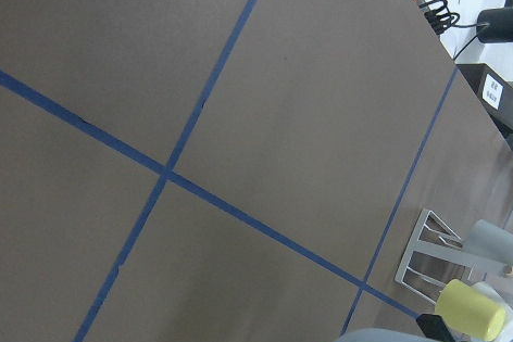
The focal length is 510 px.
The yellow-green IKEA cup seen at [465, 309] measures 6.5 centimetres across.
